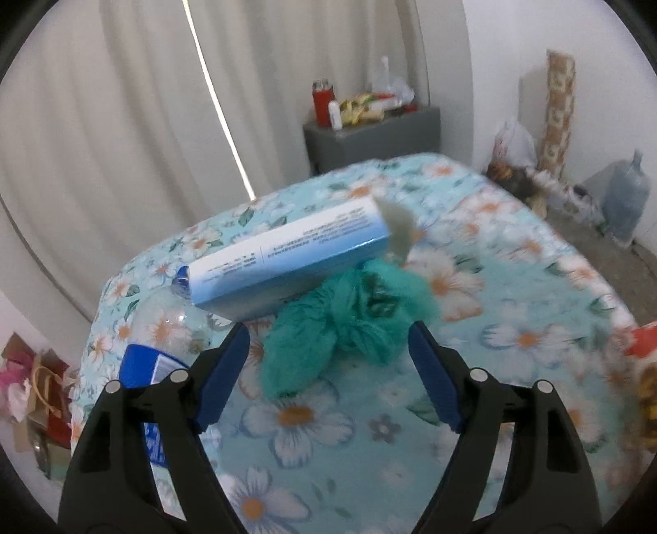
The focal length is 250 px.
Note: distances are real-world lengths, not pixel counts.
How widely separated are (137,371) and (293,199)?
0.905ft

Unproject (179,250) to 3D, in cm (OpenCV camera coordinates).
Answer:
(-21.3, -1.8, 31.6)

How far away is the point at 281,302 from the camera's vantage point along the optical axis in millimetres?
185

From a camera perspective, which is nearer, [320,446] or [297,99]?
[320,446]

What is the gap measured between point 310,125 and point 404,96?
1.569 feet

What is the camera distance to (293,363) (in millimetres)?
141

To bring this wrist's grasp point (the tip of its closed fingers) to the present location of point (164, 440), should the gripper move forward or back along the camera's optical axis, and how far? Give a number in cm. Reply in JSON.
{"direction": "back", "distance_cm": 8.7}

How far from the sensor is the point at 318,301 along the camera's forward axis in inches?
5.96

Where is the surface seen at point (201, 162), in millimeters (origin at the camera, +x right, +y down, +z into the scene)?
(-483, -379, 812)

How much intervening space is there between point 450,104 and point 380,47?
45.0cm

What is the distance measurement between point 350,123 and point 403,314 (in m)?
0.89

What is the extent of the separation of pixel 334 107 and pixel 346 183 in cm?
64.9

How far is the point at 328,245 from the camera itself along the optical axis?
152 millimetres

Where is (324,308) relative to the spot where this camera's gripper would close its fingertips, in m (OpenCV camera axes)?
(-0.003, -0.008, 0.018)

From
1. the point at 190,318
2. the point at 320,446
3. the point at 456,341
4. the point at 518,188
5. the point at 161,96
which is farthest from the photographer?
the point at 518,188

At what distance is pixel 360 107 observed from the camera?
861 millimetres

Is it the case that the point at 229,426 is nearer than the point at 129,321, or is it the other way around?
the point at 229,426

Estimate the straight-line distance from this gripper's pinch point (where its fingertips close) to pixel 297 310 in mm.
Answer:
31

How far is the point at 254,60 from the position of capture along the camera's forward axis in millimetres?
680

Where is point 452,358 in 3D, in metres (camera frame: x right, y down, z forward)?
(0.046, 0.036, 0.081)

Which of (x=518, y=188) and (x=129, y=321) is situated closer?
(x=129, y=321)

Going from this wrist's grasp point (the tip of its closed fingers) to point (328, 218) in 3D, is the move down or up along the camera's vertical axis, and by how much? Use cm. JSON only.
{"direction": "up", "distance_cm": 6.3}

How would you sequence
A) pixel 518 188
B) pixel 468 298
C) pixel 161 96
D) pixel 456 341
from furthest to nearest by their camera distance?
pixel 518 188 > pixel 161 96 > pixel 468 298 > pixel 456 341

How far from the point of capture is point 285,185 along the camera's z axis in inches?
41.56

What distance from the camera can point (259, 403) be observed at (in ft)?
0.51

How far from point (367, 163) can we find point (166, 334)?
0.36 metres

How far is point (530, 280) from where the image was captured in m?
0.18
